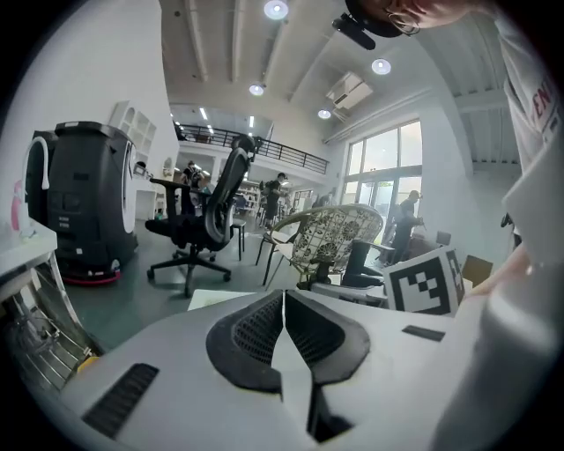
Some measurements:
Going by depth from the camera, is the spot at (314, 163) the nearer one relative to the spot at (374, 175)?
no
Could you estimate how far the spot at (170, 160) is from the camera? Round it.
roughly 2.8 meters
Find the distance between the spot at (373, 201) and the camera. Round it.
roughly 4.2 meters
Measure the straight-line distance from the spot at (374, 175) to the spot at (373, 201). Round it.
roughly 0.9 meters
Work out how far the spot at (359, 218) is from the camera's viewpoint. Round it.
roughly 0.4 meters
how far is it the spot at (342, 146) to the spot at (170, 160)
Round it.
roughly 6.5 meters
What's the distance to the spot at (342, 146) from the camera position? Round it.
roughly 5.3 meters
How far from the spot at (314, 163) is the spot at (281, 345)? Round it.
roughly 6.8 meters
